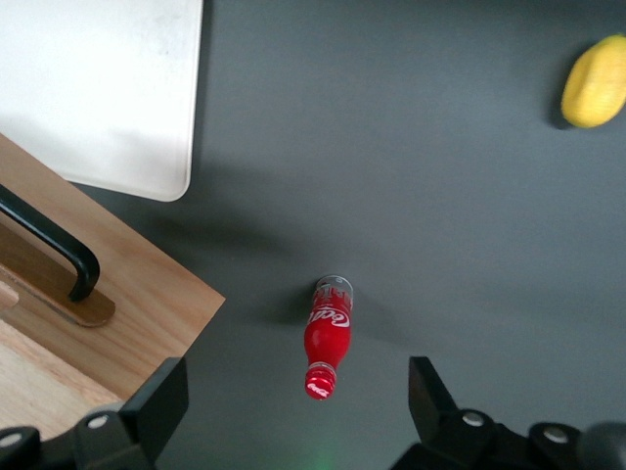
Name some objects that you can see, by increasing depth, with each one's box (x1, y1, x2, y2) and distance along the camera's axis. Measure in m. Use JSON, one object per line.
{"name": "yellow mango", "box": [561, 34, 626, 127], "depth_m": 0.365}
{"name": "red coca-cola bottle", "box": [304, 275, 353, 400], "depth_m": 0.398}
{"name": "white plastic tray", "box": [0, 0, 202, 201], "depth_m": 0.458}

